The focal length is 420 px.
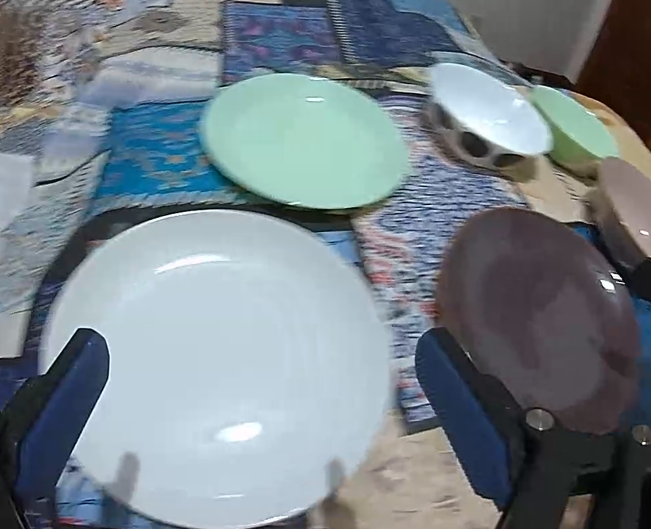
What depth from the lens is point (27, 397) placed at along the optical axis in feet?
0.215

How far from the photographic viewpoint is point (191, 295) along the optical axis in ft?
0.794

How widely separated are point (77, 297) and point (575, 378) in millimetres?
335

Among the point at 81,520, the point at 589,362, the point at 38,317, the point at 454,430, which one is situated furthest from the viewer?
the point at 589,362

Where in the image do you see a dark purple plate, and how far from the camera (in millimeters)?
(540, 318), 281 millimeters

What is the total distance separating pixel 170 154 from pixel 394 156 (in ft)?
0.641

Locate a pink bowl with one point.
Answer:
(637,206)

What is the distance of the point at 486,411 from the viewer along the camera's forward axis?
0.077 metres

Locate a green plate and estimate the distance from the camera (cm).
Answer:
[307,142], 35.9 cm

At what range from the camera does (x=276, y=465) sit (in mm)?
192

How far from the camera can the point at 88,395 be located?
83 millimetres

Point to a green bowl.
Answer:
(577,132)

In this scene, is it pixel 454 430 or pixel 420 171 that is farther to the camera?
pixel 420 171

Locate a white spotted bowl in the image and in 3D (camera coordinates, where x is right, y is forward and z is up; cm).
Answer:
(489, 122), at (19.0, 42.4, 15.3)

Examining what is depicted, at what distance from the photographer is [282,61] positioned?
1.768 ft

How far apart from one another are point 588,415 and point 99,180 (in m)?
0.452

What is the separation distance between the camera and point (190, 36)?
541 mm

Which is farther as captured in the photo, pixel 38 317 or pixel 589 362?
pixel 589 362

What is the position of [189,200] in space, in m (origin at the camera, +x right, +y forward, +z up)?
(-0.101, 0.293, 0.047)

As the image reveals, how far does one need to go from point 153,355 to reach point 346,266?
13.0 centimetres

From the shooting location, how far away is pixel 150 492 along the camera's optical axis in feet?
0.539

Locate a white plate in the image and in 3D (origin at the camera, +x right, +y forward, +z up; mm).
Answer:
(222, 365), at (-56, 224, -57)

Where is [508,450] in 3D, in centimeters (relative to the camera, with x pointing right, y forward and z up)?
(3.5, 6.8, -3.5)
